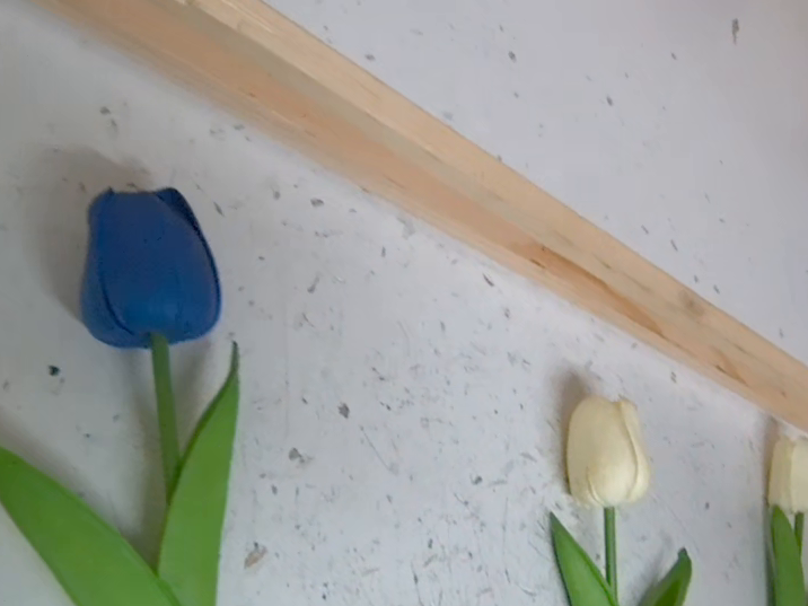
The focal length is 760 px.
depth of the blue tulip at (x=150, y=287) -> 0.197 metres
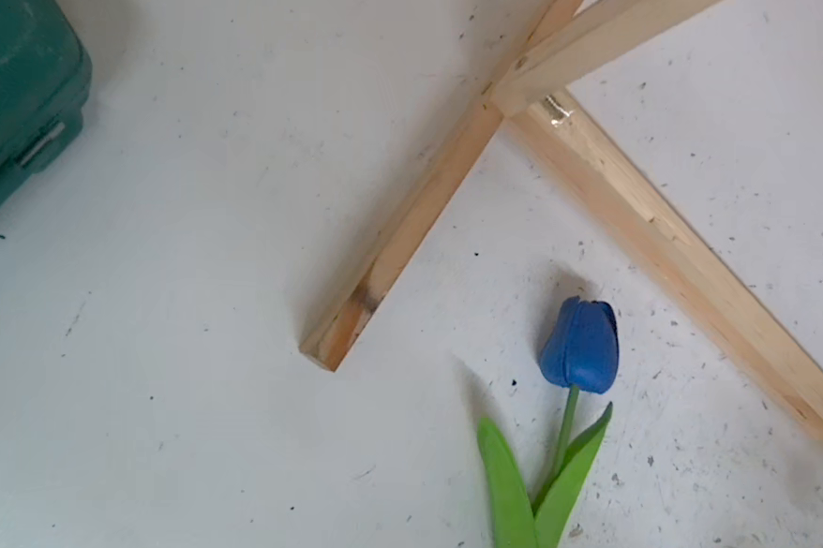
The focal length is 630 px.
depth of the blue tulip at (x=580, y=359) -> 0.279 metres
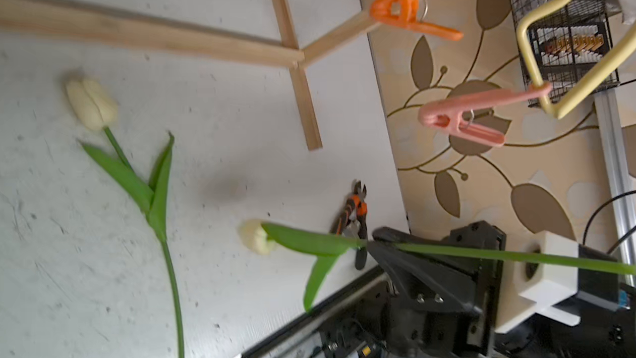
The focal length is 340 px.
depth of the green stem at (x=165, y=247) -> 0.375 metres
